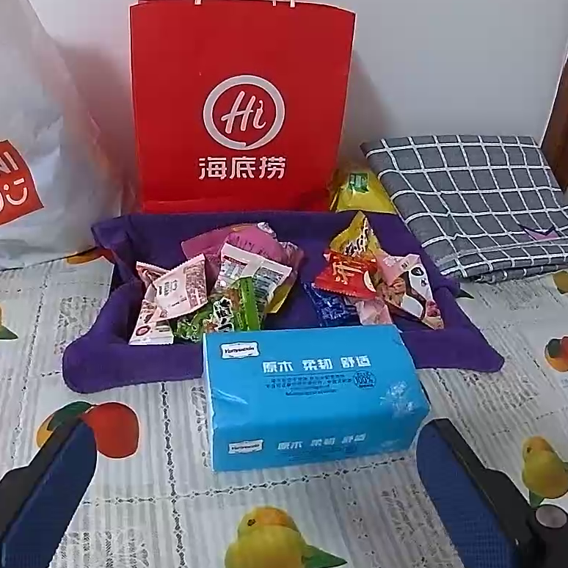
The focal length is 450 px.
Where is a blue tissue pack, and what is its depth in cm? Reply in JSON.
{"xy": [312, 393], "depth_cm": 29.6}
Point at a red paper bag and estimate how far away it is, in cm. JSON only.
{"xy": [242, 107], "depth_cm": 43.4}
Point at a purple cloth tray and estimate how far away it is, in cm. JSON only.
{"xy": [117, 357], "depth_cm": 34.3}
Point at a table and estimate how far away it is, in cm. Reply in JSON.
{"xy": [147, 533], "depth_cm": 26.8}
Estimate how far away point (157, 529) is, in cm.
27.0
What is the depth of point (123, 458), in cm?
31.0
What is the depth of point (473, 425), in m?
0.351
